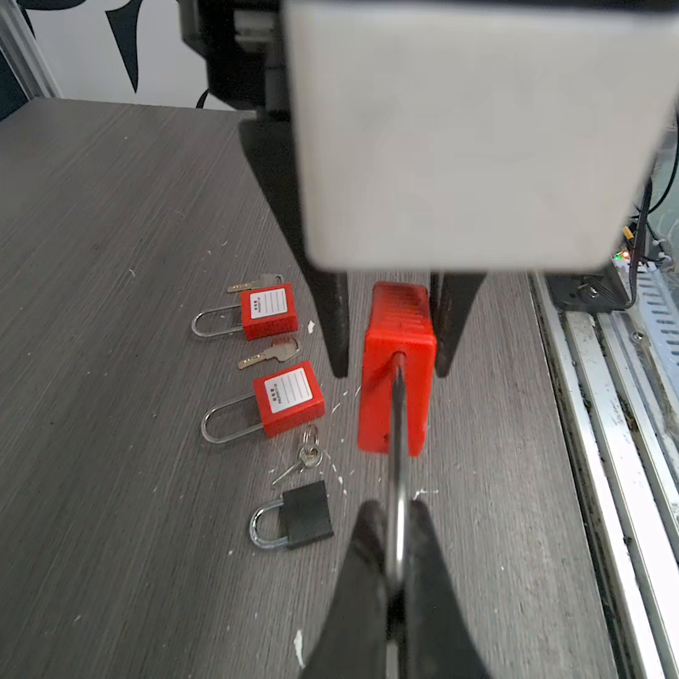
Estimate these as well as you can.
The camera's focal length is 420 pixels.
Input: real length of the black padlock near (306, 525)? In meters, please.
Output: About 0.054 meters
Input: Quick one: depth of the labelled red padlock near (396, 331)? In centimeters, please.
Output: About 11.8 centimeters
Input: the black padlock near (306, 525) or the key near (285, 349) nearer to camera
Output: The black padlock
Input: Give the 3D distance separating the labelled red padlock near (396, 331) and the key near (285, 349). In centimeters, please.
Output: About 25.9 centimeters
